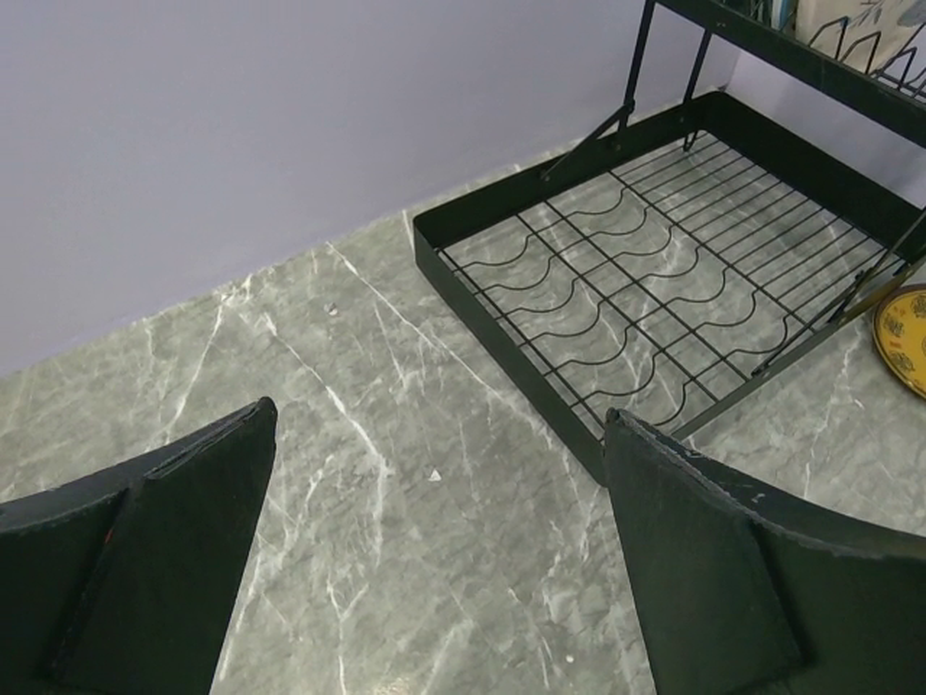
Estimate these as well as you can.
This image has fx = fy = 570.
Relative to the TCP, is the rack at (647, 274) off to the right? True or false?
true

How far forward is the rack at (647, 274), measured from the fingertips along where the gripper points?
32.4 centimeters

